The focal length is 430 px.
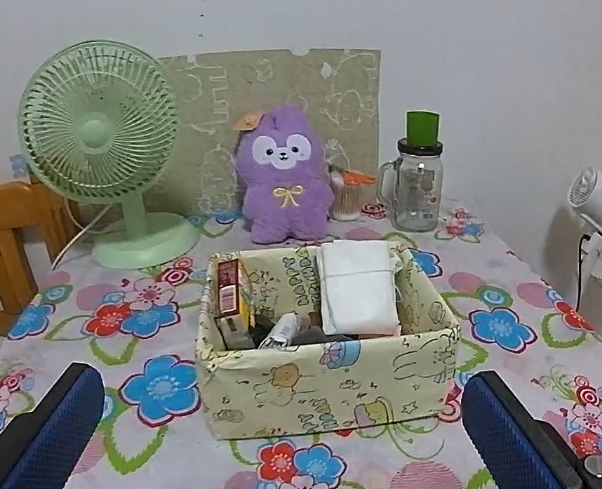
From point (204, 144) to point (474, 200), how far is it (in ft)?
1.776

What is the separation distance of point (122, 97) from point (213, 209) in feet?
1.104

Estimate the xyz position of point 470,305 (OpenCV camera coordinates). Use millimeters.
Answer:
(205, 73, 491)

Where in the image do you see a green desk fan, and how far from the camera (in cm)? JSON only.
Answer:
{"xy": [109, 154], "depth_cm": 47.8}

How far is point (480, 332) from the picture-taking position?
44.6cm

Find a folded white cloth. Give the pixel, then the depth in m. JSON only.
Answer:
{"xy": [357, 290], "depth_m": 0.386}

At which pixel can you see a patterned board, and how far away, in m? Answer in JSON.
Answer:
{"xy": [273, 98], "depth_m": 0.699}

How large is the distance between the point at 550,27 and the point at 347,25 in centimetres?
44.0

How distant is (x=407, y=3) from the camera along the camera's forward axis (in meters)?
0.652

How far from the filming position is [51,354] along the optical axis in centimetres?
41.2

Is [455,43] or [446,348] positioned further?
[455,43]

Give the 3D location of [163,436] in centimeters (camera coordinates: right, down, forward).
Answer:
(-11.5, 16.4, 32.9)

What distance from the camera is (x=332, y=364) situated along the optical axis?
293 millimetres

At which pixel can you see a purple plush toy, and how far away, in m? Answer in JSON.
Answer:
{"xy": [285, 173], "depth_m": 0.638}

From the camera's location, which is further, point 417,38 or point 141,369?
point 417,38

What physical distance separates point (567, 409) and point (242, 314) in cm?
31.7

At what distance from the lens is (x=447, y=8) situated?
0.661m

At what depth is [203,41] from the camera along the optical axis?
2.091 feet

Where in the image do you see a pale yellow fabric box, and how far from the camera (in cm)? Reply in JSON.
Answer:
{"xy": [325, 384], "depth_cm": 30.2}

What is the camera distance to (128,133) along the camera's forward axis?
1.558ft

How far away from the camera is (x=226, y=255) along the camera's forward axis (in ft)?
1.347

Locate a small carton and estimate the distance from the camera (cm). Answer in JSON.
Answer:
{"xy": [231, 290], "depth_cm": 36.2}

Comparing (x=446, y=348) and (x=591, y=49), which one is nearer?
(x=446, y=348)
